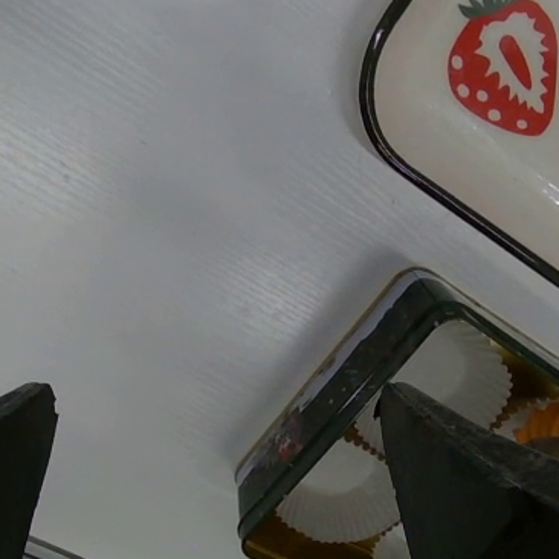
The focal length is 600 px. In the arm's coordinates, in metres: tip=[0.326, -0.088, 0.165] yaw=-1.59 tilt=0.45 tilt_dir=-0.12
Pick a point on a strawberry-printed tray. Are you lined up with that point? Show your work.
Strawberry-printed tray: pixel (542, 90)
Spot straight below the gripper: (211, 226)
Gap right in the picture ≈ 0.146 m
Gap up in the picture ≈ 0.060 m
Picture right, in the arm's axes = (cos(yaw), sin(yaw)) = (cos(-1.59), sin(-1.59)) = (-0.019, -1.000)
Picture up, in the arm's axes = (-sin(yaw), cos(yaw)) = (1.000, -0.019)
Move = gap right × picture right + gap up × picture up = 0.146 × (-0.019, -1.000) + 0.060 × (1.000, -0.019) = (0.057, -0.147) m
Target = tip + move = (0.326, -0.088) + (0.057, -0.147) = (0.383, -0.235) m
Length of the move = √(0.057² + (-0.147)²) = 0.158 m
Lined up (within 0.02 m)? 0.158 ≥ 0.02, so no
